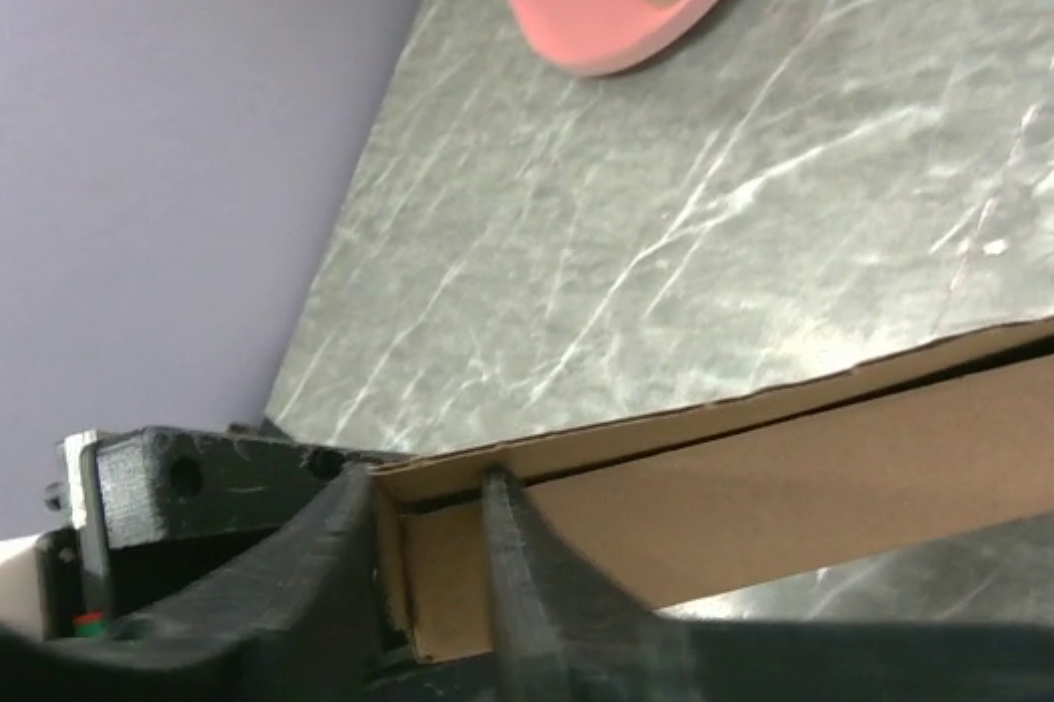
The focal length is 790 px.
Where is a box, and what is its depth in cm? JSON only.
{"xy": [950, 435], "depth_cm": 14.8}
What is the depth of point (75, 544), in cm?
15.2
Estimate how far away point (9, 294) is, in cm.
60.3
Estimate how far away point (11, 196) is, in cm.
58.4
